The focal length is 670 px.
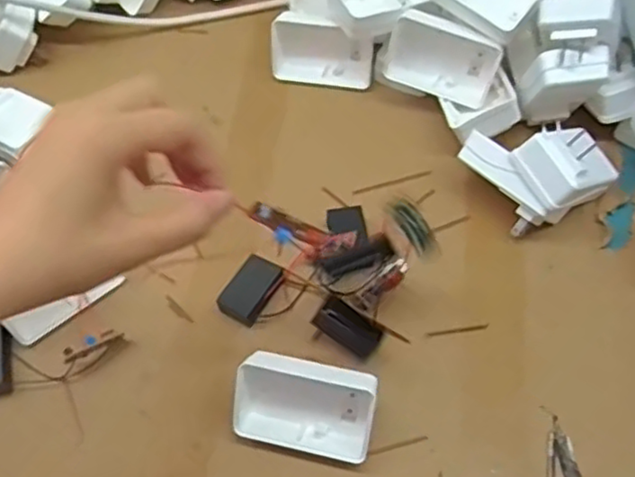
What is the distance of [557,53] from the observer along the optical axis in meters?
0.524

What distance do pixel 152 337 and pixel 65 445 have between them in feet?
0.313

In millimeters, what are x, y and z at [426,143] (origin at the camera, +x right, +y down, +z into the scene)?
(94, -80, 587)

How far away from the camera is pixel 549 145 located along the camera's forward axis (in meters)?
0.494

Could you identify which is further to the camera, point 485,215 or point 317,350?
point 485,215

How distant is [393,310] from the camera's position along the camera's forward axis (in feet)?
1.630

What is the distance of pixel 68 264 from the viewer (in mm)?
290

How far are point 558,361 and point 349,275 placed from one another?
16.3 centimetres

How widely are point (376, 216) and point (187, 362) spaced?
186 millimetres

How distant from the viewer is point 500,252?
528 millimetres

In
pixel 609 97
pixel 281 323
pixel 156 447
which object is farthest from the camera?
pixel 609 97

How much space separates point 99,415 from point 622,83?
476 millimetres

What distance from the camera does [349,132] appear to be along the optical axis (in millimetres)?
604

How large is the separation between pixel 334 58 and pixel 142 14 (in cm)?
20.0

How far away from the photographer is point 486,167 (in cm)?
52.1

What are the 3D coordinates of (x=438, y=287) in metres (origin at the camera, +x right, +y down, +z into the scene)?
(0.092, 0.038, 0.510)

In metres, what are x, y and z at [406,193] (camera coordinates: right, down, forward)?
(0.073, -0.037, 0.561)

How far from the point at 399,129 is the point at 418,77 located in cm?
4.6

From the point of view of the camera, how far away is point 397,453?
0.436 metres

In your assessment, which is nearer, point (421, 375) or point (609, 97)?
point (421, 375)

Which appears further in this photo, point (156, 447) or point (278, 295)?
point (278, 295)

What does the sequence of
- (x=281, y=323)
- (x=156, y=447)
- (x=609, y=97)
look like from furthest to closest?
(x=609, y=97) → (x=281, y=323) → (x=156, y=447)

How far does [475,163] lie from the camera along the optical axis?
52.4 cm
